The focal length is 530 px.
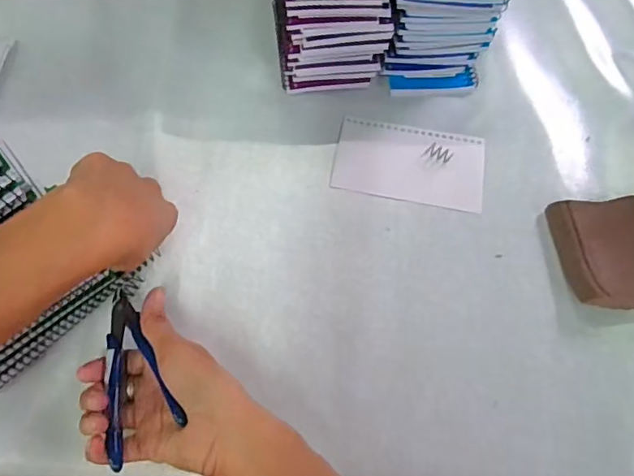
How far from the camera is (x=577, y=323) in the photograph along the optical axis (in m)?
0.429

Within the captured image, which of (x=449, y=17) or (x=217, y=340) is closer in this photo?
(x=217, y=340)

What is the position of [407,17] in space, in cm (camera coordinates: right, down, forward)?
(7.9, -19.5, 46.3)

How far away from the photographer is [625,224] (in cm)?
44.3

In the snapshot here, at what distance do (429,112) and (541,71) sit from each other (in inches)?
4.82

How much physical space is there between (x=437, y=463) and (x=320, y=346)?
11.1 cm

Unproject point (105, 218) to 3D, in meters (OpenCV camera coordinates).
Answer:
(-0.114, -0.011, 0.272)

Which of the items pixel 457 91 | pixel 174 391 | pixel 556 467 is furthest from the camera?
pixel 457 91

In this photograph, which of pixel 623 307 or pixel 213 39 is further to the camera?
pixel 213 39

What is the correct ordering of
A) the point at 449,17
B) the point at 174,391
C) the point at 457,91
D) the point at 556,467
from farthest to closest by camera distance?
the point at 457,91
the point at 449,17
the point at 556,467
the point at 174,391

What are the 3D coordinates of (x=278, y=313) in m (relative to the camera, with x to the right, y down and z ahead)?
(-0.032, 0.059, 0.421)

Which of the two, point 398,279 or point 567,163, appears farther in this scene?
point 567,163

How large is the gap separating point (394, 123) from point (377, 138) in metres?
0.023

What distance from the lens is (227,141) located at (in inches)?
19.02

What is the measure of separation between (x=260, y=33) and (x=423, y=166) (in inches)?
8.59

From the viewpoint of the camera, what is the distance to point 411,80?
520 mm

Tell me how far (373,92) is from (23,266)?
14.64 inches

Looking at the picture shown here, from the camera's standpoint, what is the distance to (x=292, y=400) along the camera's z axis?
1.297ft

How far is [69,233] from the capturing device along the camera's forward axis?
10.00 inches

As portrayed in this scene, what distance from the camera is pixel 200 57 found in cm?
52.3

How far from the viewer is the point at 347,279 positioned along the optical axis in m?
0.433

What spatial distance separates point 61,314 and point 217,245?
0.435 feet

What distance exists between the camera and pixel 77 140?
47.1 cm
